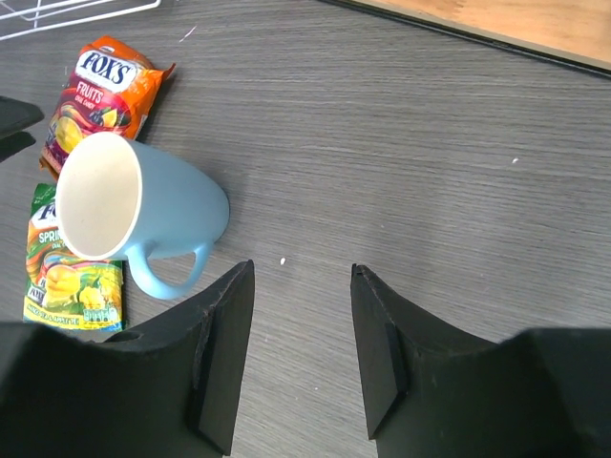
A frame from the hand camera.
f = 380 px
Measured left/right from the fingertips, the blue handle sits 0.093m left.
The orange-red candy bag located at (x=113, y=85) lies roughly 0.294m from the fingertips.
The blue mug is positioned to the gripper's left.
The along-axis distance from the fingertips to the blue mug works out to 0.065m.
